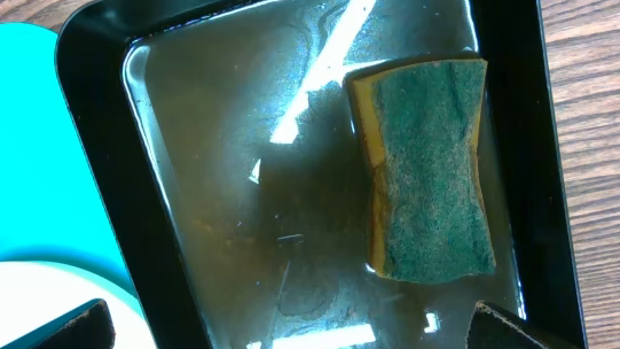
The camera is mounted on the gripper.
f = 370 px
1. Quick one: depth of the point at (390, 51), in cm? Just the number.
17.9
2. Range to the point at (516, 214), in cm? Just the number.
18.2
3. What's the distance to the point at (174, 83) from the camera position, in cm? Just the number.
18.7
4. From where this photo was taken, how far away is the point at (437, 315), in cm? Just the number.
20.2
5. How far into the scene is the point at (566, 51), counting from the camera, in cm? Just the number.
17.8
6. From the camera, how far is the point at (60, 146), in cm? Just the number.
19.9
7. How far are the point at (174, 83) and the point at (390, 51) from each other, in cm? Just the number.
10.8
